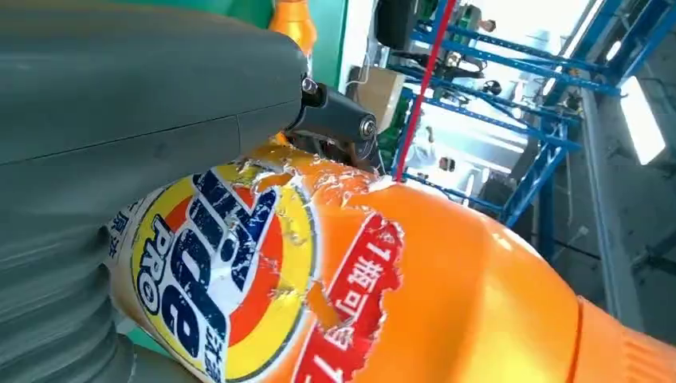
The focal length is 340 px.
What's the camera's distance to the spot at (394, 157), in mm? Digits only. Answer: 3084
